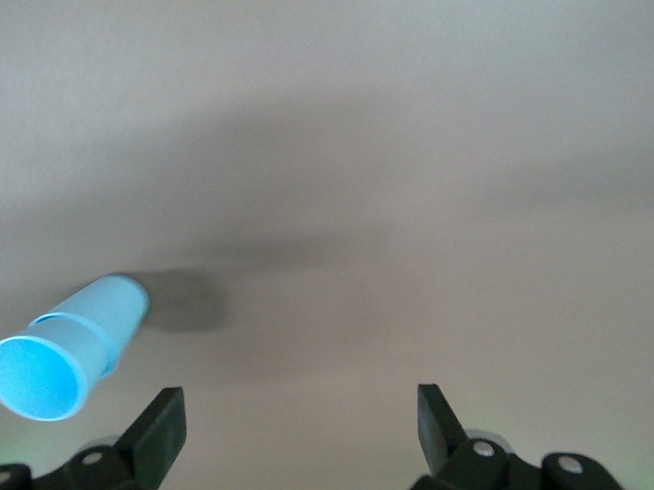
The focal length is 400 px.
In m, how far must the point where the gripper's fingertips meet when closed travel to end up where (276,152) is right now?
0.23

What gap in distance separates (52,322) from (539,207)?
16.16 inches

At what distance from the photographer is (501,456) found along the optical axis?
0.10 metres

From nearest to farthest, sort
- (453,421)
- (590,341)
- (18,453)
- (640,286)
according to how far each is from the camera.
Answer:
(453,421) < (640,286) < (590,341) < (18,453)

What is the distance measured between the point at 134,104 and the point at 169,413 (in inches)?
11.17

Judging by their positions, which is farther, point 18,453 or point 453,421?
point 18,453

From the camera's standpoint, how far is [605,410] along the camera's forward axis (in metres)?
0.44

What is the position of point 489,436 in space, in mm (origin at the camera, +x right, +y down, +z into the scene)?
(193, 229, 472)

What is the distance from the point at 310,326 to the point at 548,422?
0.992 ft

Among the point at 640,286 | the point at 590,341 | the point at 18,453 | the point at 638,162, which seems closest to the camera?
the point at 638,162

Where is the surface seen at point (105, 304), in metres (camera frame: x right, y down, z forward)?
(-0.199, 0.052, 0.349)

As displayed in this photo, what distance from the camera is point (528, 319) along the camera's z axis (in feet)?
1.29

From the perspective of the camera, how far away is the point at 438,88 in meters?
0.30

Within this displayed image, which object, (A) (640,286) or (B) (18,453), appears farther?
(B) (18,453)

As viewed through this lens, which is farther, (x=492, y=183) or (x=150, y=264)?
(x=150, y=264)

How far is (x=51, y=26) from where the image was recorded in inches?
12.02

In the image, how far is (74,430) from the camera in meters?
0.50

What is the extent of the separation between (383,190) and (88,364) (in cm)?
27.2

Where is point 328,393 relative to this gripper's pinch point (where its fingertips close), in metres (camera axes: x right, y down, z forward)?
(0.010, 0.112, 0.297)

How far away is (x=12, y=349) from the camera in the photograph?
294 millimetres

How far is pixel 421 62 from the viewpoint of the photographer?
29.8 centimetres

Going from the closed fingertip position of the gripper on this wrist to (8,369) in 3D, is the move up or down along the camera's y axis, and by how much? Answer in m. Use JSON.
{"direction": "down", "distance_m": 0.033}

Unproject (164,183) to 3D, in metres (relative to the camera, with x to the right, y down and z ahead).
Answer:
(-0.150, -0.058, 0.358)

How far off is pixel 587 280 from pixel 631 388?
15.8 cm

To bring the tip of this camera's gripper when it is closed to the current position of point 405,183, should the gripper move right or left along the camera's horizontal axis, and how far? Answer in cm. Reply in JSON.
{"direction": "right", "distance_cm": 7.6}

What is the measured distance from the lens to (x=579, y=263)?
0.36m

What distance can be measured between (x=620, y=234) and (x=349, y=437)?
370mm
